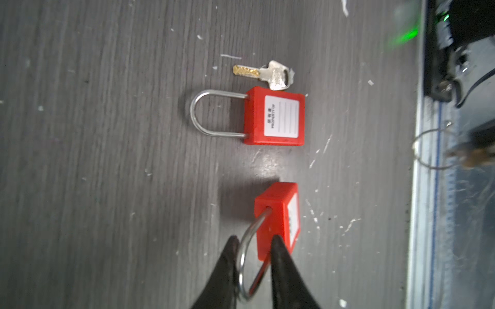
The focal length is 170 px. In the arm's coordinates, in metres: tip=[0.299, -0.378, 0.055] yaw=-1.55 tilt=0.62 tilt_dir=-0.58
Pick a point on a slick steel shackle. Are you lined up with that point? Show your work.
Slick steel shackle: pixel (242, 268)
Spot straight below the gripper: (231, 219)
Gap right in the image: about -0.011 m (measured parallel to the ground, though from here the point appears right of the landing spot)
Gap up in the image: about -0.001 m
Image right, in the arm's axes = (cos(yaw), sin(yaw)) = (cos(-1.55), sin(-1.55)) = (0.021, -1.000)
Image up, in the arm's axes = (-sin(yaw), cos(yaw)) = (1.000, 0.021)
Move = gap right * image right + gap up * image up = -0.011 * (0.021, -1.000) + (-0.001) * (1.000, 0.021) = (-0.001, 0.011) m
Goal = tip + move = (0.299, -0.378) + (-0.001, 0.011) = (0.298, -0.367) m
Length of the move = sqrt((-0.001)^2 + 0.011^2) = 0.011 m
Lined up (within 0.02 m)? 0.011 < 0.02, so yes
